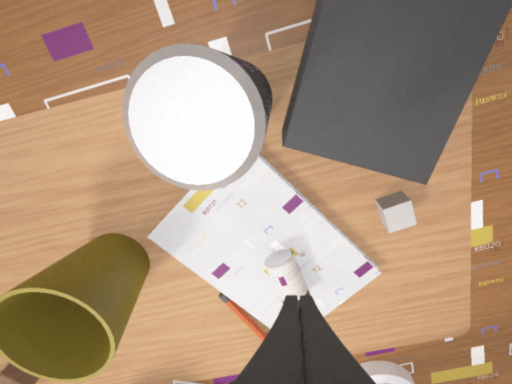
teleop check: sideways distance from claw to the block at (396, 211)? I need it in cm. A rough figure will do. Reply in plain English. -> The TCP must translate sideways to align with the block at (396, 211), by 8cm right.
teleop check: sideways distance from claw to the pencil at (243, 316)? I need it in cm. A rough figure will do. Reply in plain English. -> The TCP must translate sideways to align with the pencil at (243, 316), by 5cm left.
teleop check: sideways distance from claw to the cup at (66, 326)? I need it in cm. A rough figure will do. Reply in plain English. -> The TCP must translate sideways to align with the cup at (66, 326), by 18cm left.
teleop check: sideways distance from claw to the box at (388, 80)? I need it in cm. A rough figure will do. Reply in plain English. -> The TCP must translate sideways to align with the box at (388, 80), by 5cm right.
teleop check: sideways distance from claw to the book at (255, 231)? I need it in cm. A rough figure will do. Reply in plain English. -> The TCP must translate sideways to align with the book at (255, 231), by 3cm left.
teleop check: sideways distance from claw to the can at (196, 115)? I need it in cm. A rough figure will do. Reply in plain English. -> The TCP must translate sideways to align with the can at (196, 115), by 4cm left.
